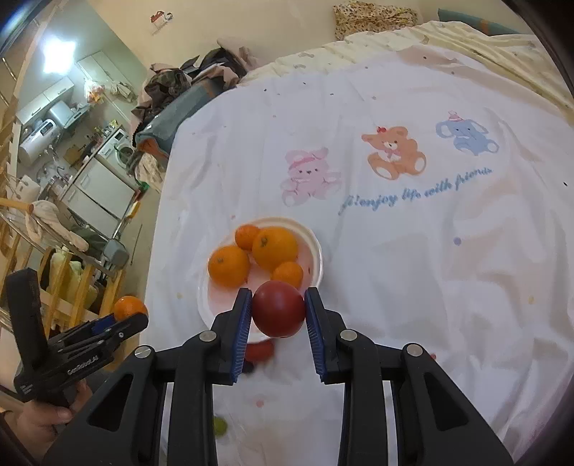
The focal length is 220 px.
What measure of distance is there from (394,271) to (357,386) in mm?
213

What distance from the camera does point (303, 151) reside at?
0.424 meters

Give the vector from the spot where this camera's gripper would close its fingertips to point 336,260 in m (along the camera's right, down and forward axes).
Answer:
(0.071, -0.009, 0.139)

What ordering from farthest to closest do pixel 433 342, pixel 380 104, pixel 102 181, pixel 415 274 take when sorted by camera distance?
pixel 102 181
pixel 380 104
pixel 415 274
pixel 433 342

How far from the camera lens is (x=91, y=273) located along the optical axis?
1.137m

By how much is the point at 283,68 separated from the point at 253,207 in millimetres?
722

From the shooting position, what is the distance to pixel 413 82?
38.9cm

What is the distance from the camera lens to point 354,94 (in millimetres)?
452

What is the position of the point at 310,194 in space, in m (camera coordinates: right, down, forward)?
(0.052, -0.074, 0.360)

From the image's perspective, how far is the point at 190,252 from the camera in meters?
0.390

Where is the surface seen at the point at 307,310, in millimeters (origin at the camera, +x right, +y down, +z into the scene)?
(15, 37, 109)

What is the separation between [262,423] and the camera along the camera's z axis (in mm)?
190

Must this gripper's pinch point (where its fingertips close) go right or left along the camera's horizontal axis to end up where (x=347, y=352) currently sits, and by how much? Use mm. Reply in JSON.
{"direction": "right", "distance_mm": 24}

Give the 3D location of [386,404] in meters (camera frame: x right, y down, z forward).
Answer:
(0.104, 0.159, 0.148)

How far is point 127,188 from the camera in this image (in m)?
2.262

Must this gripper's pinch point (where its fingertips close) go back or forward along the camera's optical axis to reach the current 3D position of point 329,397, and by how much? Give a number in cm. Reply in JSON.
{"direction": "forward", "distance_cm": 5.0}

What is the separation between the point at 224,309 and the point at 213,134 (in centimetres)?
49.6

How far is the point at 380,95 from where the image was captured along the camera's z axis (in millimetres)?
410

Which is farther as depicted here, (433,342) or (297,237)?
(297,237)

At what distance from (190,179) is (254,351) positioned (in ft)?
1.373

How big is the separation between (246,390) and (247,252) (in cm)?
20.2

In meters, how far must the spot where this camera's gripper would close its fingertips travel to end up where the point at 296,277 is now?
0.135

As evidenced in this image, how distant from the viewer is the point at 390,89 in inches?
16.05

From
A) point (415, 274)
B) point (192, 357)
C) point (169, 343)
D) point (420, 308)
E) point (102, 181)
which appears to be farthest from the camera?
point (102, 181)

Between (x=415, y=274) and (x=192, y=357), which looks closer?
(x=192, y=357)

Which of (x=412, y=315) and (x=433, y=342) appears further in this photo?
(x=412, y=315)

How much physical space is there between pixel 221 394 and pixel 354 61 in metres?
1.023
